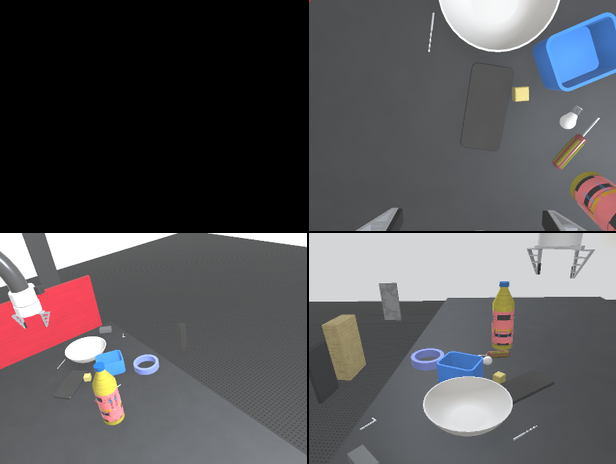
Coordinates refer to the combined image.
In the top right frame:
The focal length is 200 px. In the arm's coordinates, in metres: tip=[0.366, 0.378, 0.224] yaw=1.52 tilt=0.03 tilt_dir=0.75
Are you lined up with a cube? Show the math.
Cube: pixel (520, 93)
Where the gripper would land: (465, 117)
Offset right in the picture ≈ 0.089 m
Offset up in the picture ≈ 0.043 m
Picture right, in the arm's axes = (cos(yaw), sin(yaw)) = (cos(1.52), sin(1.52)) = (0.051, 0.999)
Picture up, in the arm's axes = (-sin(yaw), cos(yaw)) = (-0.999, 0.051)
Move = offset right · picture right + offset up · picture up = 0.089 · (0.051, 0.999) + 0.043 · (-0.999, 0.051) = (-0.038, 0.091) m
Goal = tip + move = (0.366, 0.378) + (-0.038, 0.091) = (0.328, 0.469) m
Length of the move = √((-0.038)² + 0.091²) = 0.099 m
Lined up (within 0.02 m)? 0.099 ≥ 0.02, so no
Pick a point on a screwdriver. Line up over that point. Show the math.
Screwdriver: pixel (571, 149)
Where the gripper would land: (465, 117)
Offset right in the picture ≈ 0.184 m
Offset up in the picture ≈ -0.054 m
Picture right, in the arm's axes = (cos(yaw), sin(yaw)) = (cos(1.52), sin(1.52)) = (0.051, 0.999)
Picture up, in the arm's axes = (-sin(yaw), cos(yaw)) = (-0.999, 0.051)
Move = offset right · picture right + offset up · picture up = 0.184 · (0.051, 0.999) + (-0.054) · (-0.999, 0.051) = (0.063, 0.181) m
Goal = tip + move = (0.366, 0.378) + (0.063, 0.181) = (0.429, 0.559) m
Length of the move = √(0.063² + 0.181²) = 0.192 m
Lined up before moving (within 0.02 m)? 0.192 ≥ 0.02, so no
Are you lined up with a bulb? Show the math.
Bulb: pixel (570, 118)
Where the gripper would land: (465, 117)
Offset right in the picture ≈ 0.176 m
Offset up in the picture ≈ 0.001 m
Picture right, in the arm's axes = (cos(yaw), sin(yaw)) = (cos(1.52), sin(1.52)) = (0.051, 0.999)
Picture up, in the arm's axes = (-sin(yaw), cos(yaw)) = (-0.999, 0.051)
Move = offset right · picture right + offset up · picture up = 0.176 · (0.051, 0.999) + 0.001 · (-0.999, 0.051) = (0.008, 0.176) m
Goal = tip + move = (0.366, 0.378) + (0.008, 0.176) = (0.374, 0.554) m
Length of the move = √(0.008² + 0.176²) = 0.176 m
Lined up (within 0.02 m)? 0.176 ≥ 0.02, so no
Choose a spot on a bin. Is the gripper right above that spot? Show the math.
Bin: pixel (578, 54)
Where the gripper would land: (465, 117)
Offset right in the picture ≈ 0.189 m
Offset up in the picture ≈ 0.107 m
Picture right, in the arm's axes = (cos(yaw), sin(yaw)) = (cos(1.52), sin(1.52)) = (0.051, 0.999)
Picture up, in the arm's axes = (-sin(yaw), cos(yaw)) = (-0.999, 0.051)
Move = offset right · picture right + offset up · picture up = 0.189 · (0.051, 0.999) + 0.107 · (-0.999, 0.051) = (-0.097, 0.194) m
Goal = tip + move = (0.366, 0.378) + (-0.097, 0.194) = (0.269, 0.572) m
Length of the move = √((-0.097)² + 0.194²) = 0.217 m
Lined up (within 0.02 m)? 0.217 ≥ 0.02, so no
